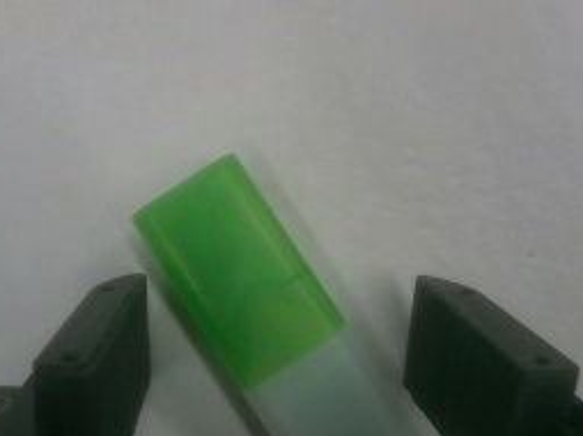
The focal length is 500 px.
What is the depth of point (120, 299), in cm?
8.0
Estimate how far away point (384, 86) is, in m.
0.113
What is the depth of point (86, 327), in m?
0.072
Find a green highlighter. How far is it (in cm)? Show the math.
Location: (260, 306)
Endpoints: (258, 417), (353, 354)
Apparent span = sqrt((353 - 258)^2 + (417 - 354)^2) = 114 px
Physical span ≈ 2.2 cm
Depth = focal length * physical span / apparent span = 500 * 2.2 / 114 = 9.6 cm
